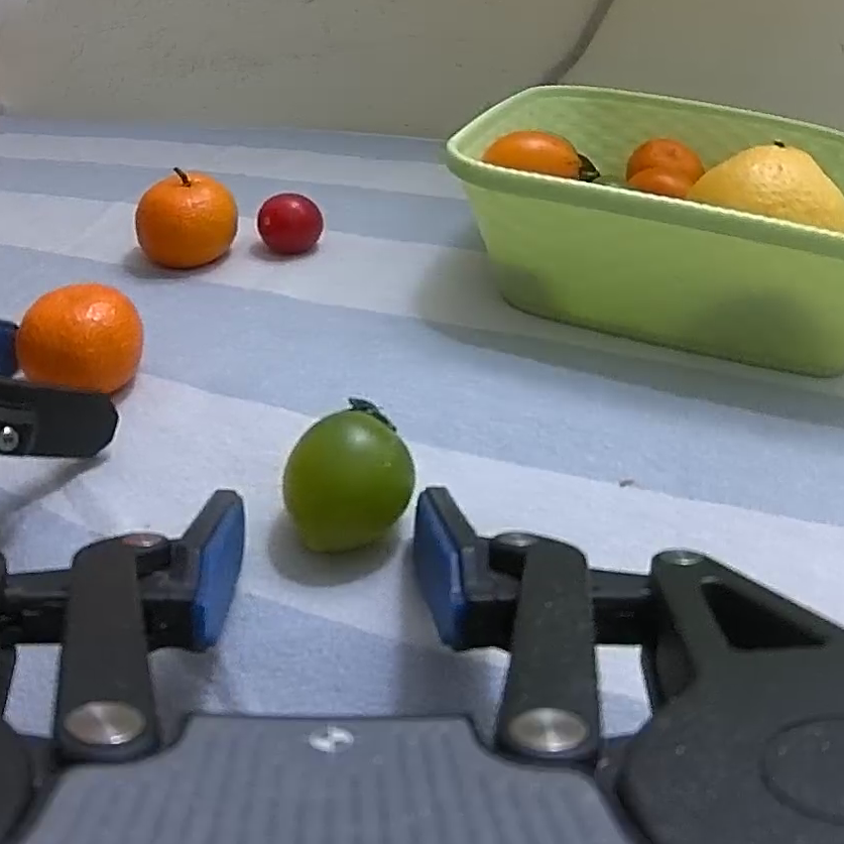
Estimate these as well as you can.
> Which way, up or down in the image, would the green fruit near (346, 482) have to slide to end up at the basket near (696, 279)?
up
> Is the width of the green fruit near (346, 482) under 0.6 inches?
No
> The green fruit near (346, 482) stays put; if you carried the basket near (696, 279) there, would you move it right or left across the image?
left
